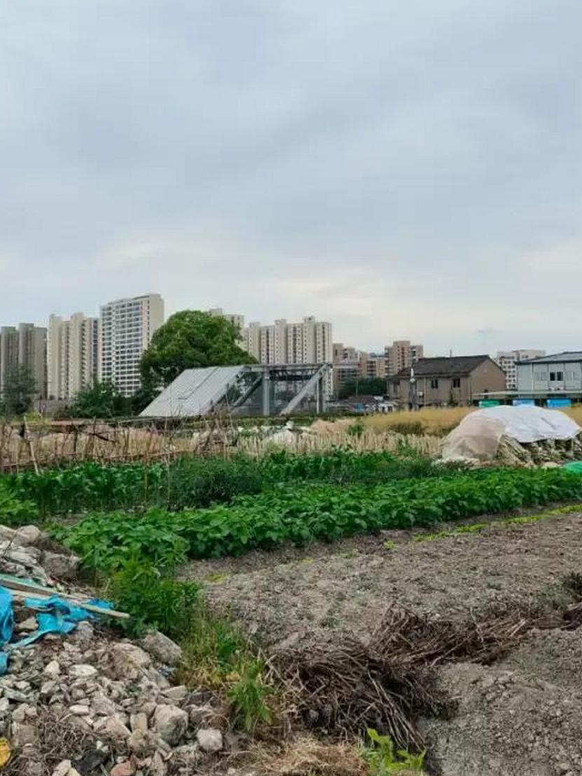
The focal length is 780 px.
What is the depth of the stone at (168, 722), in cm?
383.4
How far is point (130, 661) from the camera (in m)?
4.383
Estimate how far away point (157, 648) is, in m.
4.715
